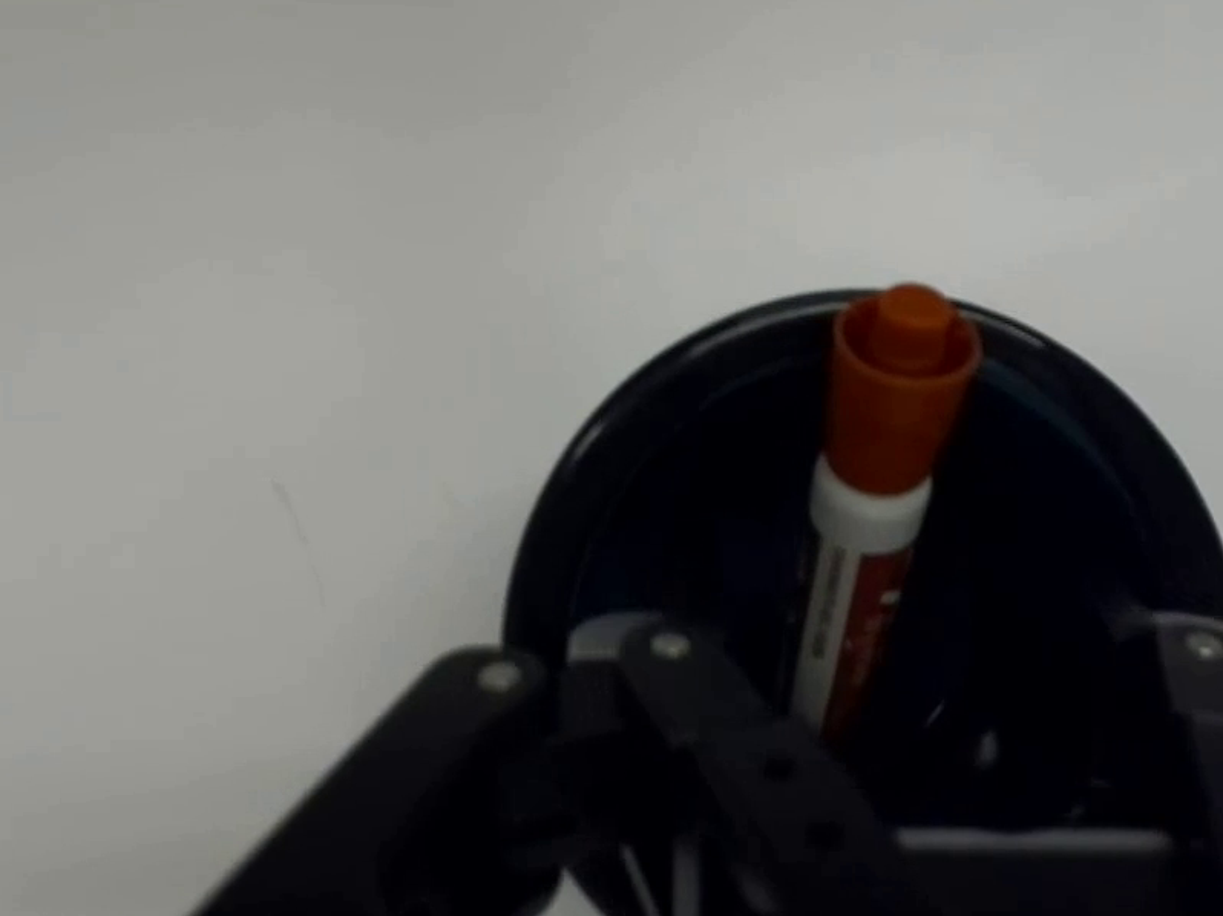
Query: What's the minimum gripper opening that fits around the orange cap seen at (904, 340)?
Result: 16 mm.
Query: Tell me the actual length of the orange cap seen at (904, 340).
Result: 27 mm.
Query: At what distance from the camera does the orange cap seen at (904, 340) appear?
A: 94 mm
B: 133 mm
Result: B
